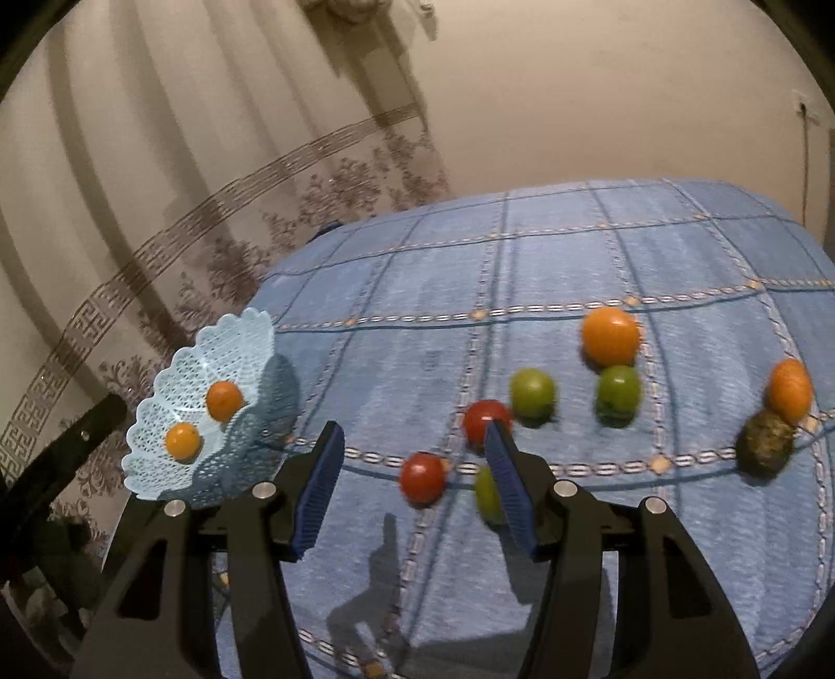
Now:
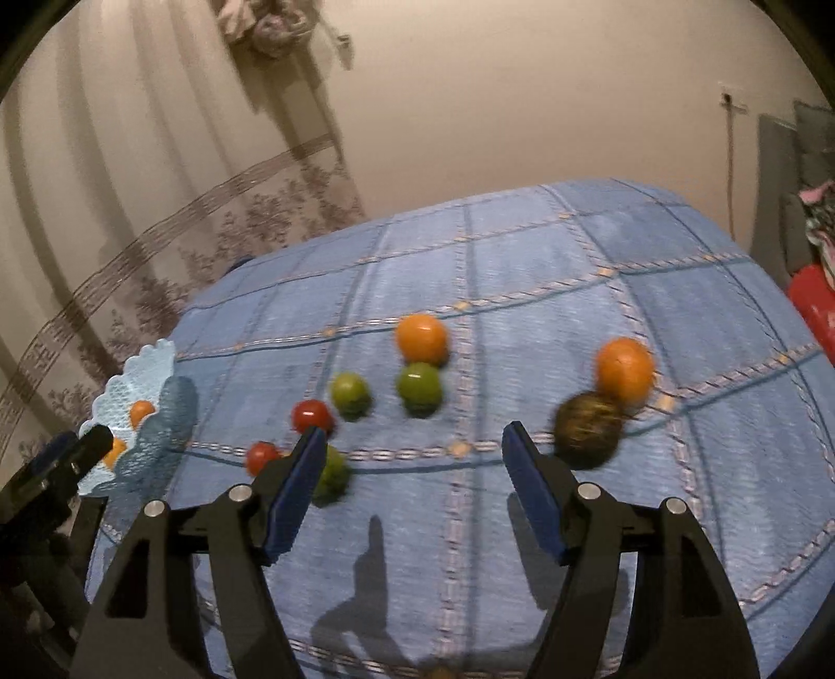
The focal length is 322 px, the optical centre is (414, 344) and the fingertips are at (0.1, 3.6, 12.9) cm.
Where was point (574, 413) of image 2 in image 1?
[766, 432]
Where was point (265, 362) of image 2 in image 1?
[394, 344]
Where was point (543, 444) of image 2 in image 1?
[729, 459]
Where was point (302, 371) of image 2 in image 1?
[449, 359]
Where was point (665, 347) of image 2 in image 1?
[808, 370]
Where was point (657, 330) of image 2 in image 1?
[801, 352]
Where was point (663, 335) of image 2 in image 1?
[805, 357]
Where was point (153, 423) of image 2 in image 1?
[248, 414]
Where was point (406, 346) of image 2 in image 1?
[599, 342]
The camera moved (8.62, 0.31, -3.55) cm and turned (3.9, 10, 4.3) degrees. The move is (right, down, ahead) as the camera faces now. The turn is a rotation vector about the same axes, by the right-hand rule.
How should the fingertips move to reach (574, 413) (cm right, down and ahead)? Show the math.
In image 1: (766, 432)
Lens distortion: too large to triangulate
Depth: about 14.6 cm
Right of the camera: about 8.1 cm
Down from the camera: about 3.5 cm
Offset = (right, down, depth) - fingertips = (8.1, 3.5, 14.6) - (0.1, 3.6, 12.9) = (8.0, -0.1, 1.7) cm
Between the fingers? no
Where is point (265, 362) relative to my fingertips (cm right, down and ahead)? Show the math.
In image 1: (394, 344)
Lens distortion: too large to triangulate
Depth: about 29.7 cm
Right of the camera: about -14.9 cm
Down from the camera: about 1.8 cm
Offset = (right, down, depth) - fingertips = (-14.9, 1.8, 29.7) - (0.1, 3.6, 12.9) = (-15.0, -1.8, 16.8) cm
Between the fingers? no
